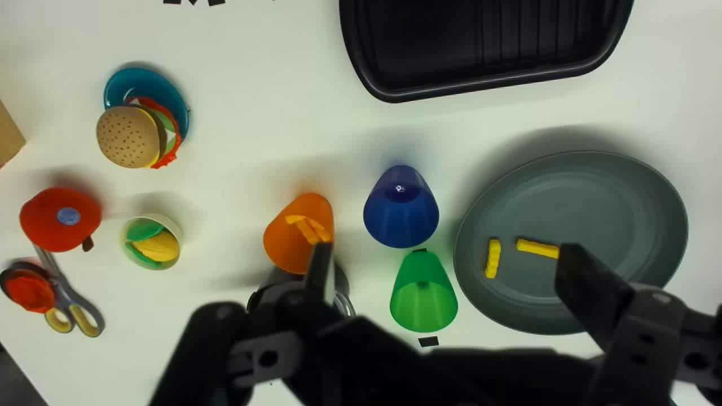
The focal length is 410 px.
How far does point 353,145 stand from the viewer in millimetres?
479

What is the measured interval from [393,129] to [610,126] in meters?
0.232

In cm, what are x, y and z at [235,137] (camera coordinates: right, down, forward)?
(-15.0, -7.8, 48.9)

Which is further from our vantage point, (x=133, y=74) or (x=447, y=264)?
(x=447, y=264)

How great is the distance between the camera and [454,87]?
1.349 ft

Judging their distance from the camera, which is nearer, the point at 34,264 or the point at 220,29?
the point at 220,29

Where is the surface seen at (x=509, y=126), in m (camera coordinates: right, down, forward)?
(0.161, -0.085, 0.452)

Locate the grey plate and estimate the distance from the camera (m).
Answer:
(569, 191), 0.476 m

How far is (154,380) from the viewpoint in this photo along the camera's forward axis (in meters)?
0.718

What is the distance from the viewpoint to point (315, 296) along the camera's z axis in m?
0.119

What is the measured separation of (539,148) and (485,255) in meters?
0.148

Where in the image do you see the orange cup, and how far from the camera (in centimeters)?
(282, 242), 48.4 centimeters

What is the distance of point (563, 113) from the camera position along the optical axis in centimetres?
44.1

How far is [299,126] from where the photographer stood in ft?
1.558

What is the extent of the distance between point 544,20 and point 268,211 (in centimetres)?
37.4

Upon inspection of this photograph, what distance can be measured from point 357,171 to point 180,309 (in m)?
0.363

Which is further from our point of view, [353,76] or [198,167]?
[198,167]

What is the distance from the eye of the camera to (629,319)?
0.098m

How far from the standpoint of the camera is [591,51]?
0.392 meters
